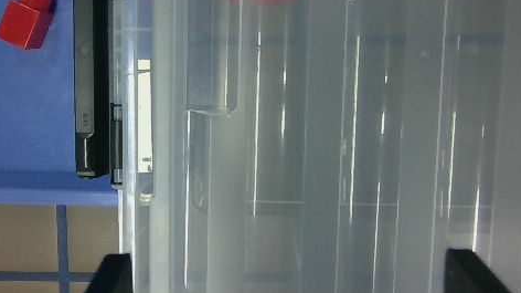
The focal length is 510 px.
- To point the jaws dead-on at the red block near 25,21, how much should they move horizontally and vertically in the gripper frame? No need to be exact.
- left: 0.21 m, up: 0.07 m
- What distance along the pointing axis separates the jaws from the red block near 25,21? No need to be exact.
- 0.30 m
